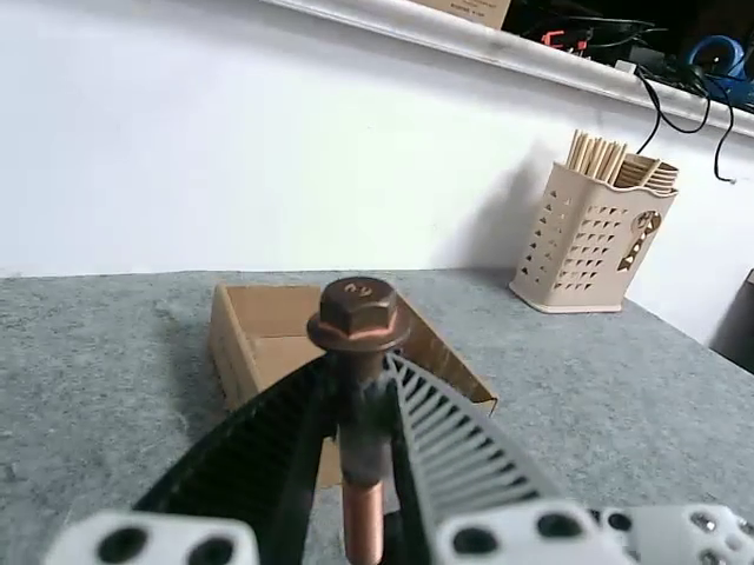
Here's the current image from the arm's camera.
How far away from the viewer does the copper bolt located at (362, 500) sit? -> 0.126 meters
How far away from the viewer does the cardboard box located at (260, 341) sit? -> 0.423 meters
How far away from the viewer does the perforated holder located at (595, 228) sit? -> 0.575 meters
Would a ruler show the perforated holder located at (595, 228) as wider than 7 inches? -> no
